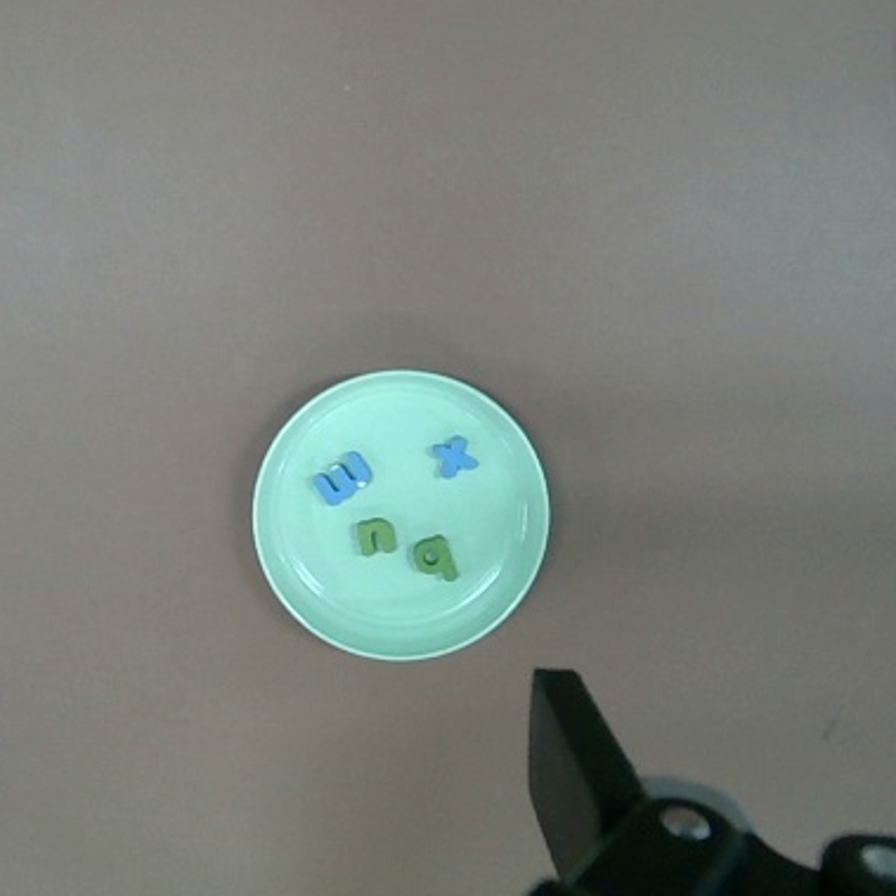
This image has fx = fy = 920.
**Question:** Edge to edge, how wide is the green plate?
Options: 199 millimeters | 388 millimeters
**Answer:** 199 millimeters

